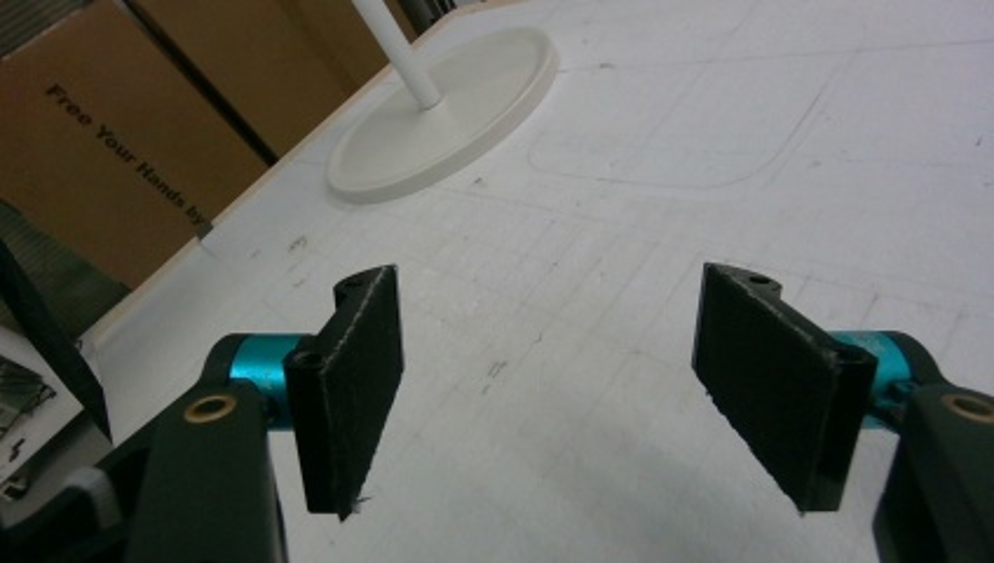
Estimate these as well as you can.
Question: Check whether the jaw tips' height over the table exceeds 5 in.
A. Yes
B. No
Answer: B.

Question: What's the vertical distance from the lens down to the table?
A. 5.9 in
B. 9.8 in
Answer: A.

